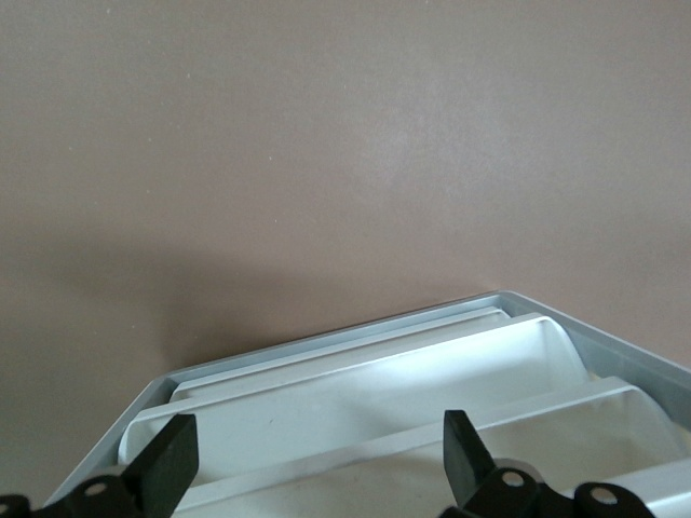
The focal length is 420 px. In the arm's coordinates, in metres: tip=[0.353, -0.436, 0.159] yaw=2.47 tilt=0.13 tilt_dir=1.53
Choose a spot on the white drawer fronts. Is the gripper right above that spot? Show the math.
White drawer fronts: at (356, 400)
Going straight down, the gripper lands at: (318, 302)
Gap right in the picture ~ 0.021 m
Gap up in the picture ~ -0.032 m
Picture right, in the arm's axes = (cos(yaw), sin(yaw)) = (cos(2.47), sin(2.47)) = (-0.783, 0.622)
Picture up, in the arm's axes = (-sin(yaw), cos(yaw)) = (-0.622, -0.783)
Move = gap right * picture right + gap up * picture up = 0.021 * (-0.783, 0.622) + (-0.032) * (-0.622, -0.783) = (0.003, 0.038) m
Goal = tip + move = (0.353, -0.436) + (0.003, 0.038) = (0.356, -0.398) m
Length of the move = sqrt(0.003**2 + 0.038**2) = 0.038 m
Lined up (within 0.02 m)? 0.038 >= 0.02, so no
